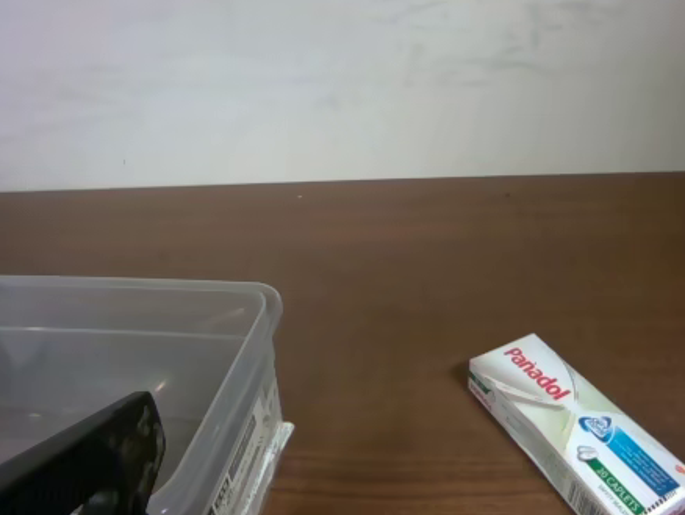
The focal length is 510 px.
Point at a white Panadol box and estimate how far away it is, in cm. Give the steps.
Position in the image: (582, 432)
Edges: (544, 475), (608, 400)
Apparent span = √((608 - 544)² + (475 - 400)²) = 99 px
Physical span ≈ 5.2 cm
Depth = focal length × physical span / apparent span = 510 × 5.2 / 99 = 26.8 cm
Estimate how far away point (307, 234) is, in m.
0.517
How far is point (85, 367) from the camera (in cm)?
29.4
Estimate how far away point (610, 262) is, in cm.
44.9
